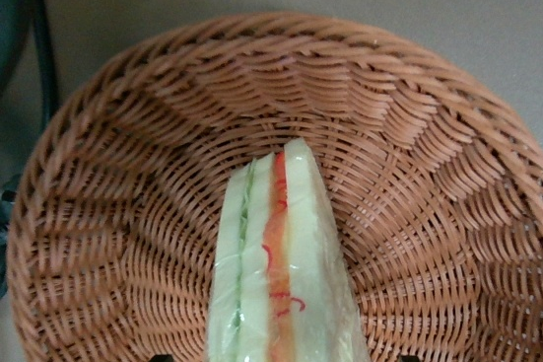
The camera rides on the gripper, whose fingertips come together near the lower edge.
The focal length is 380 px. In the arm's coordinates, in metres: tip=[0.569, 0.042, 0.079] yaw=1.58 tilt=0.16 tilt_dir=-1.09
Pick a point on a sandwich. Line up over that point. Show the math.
Sandwich: pixel (281, 331)
Going straight down, the gripper lands at: (289, 360)
Gap right in the image ≈ 0.002 m
Gap up in the image ≈ 0.025 m
Image right, in the arm's axes = (cos(yaw), sin(yaw)) = (cos(1.58), sin(1.58)) = (-0.009, 1.000)
Image up, in the arm's axes = (-sin(yaw), cos(yaw)) = (-1.000, -0.009)
Move = gap right × image right + gap up × image up = 0.002 × (-0.009, 1.000) + 0.025 × (-1.000, -0.009) = (-0.025, 0.002) m
New position = tip + move = (0.569, 0.042) + (-0.025, 0.002) = (0.544, 0.044) m
Distance to move = √((-0.025)² + 0.002²) = 0.025 m
Lined up to begin with (within 0.02 m)? 0.025 ≥ 0.02, so no
